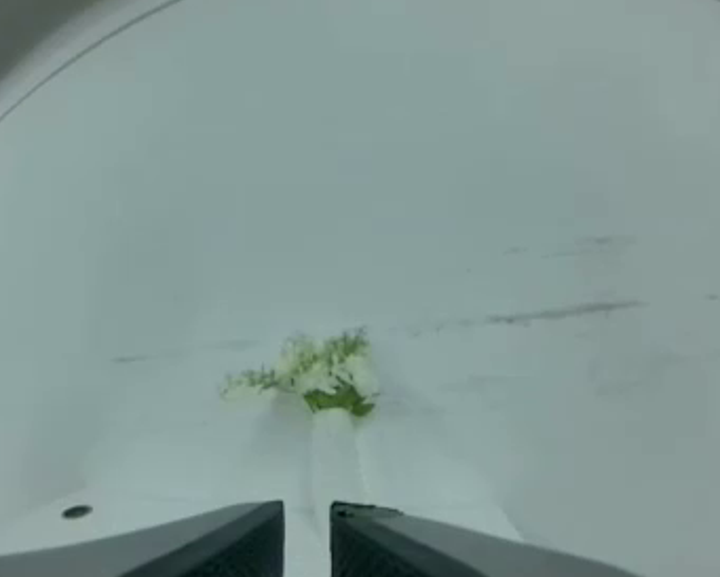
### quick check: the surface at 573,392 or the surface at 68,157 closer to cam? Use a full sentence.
Comparing the surface at 573,392 and the surface at 68,157, the smaller distance from the camera belongs to the surface at 573,392.

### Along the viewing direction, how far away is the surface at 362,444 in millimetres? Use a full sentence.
Along the camera's viewing axis, the surface at 362,444 is 491 mm out.

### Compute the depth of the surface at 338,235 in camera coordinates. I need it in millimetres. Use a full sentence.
Seen from the camera, the surface at 338,235 lies at a depth of 564 mm.

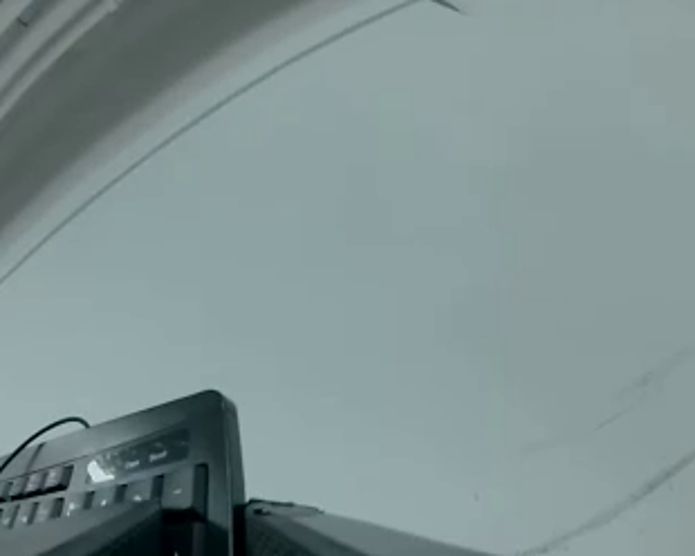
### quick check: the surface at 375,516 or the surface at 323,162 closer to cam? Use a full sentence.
Comparing the surface at 375,516 and the surface at 323,162, the smaller distance from the camera belongs to the surface at 375,516.

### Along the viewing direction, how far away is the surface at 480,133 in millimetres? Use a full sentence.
Along the camera's viewing axis, the surface at 480,133 is 646 mm out.

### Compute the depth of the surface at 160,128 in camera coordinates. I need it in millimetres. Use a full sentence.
Seen from the camera, the surface at 160,128 lies at a depth of 950 mm.

